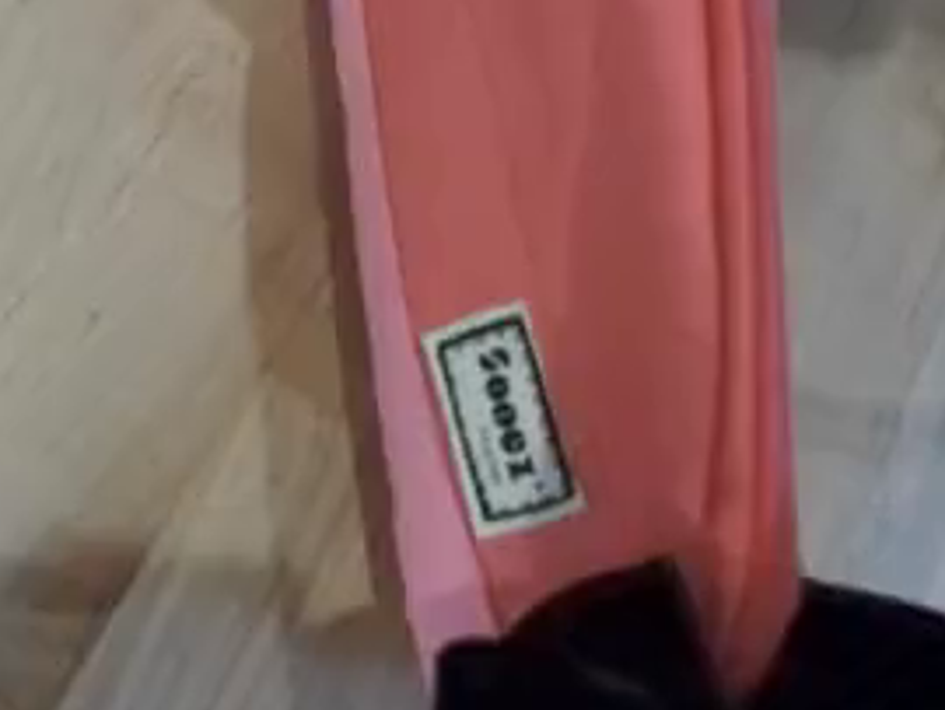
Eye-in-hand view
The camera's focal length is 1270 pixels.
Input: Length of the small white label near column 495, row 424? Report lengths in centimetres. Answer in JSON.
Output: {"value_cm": 3.0}
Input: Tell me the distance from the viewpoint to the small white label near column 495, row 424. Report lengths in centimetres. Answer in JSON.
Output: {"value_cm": 17.3}
